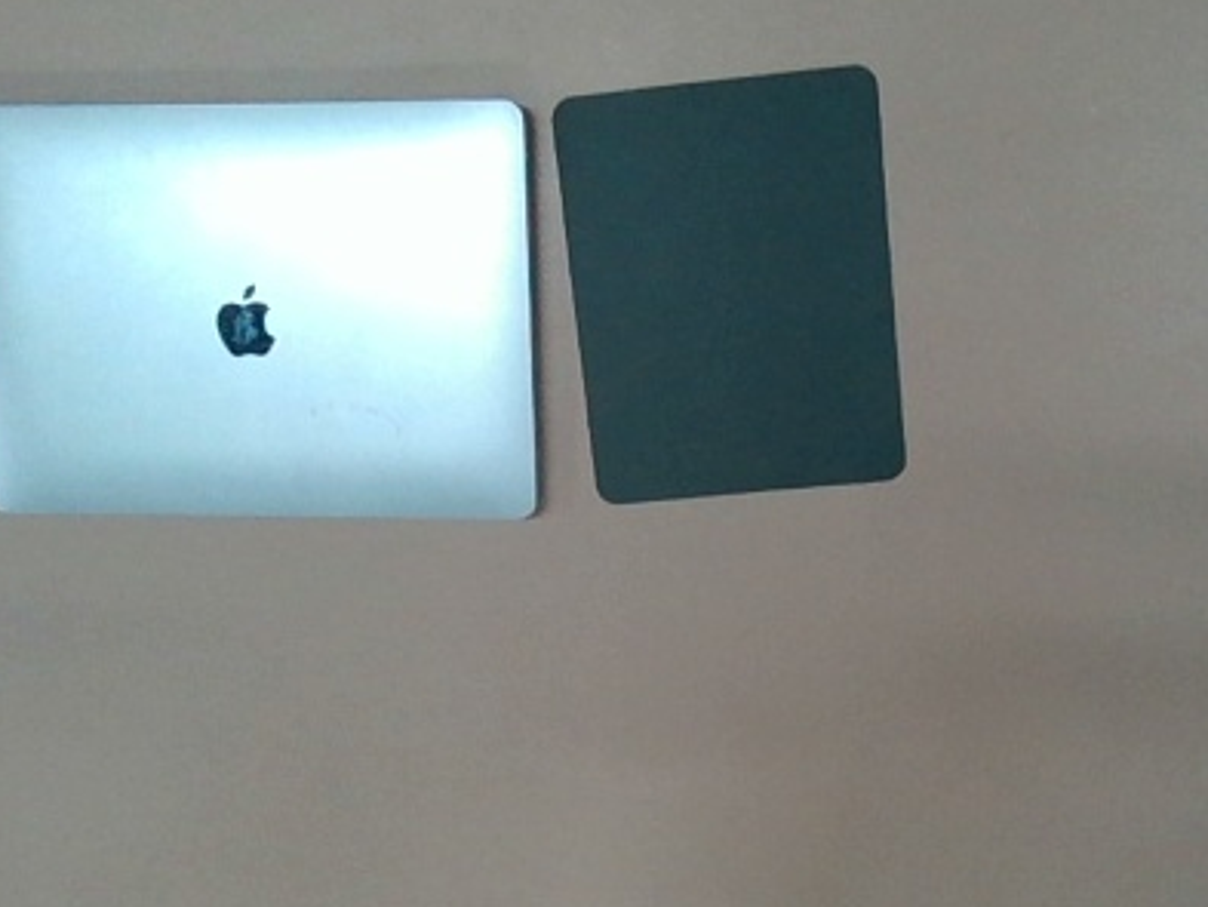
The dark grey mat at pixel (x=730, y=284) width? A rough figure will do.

Around 161 mm

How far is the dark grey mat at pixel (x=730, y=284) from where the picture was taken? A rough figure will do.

Around 610 mm

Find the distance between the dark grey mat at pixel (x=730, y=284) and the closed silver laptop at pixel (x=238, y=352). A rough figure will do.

Around 260 mm

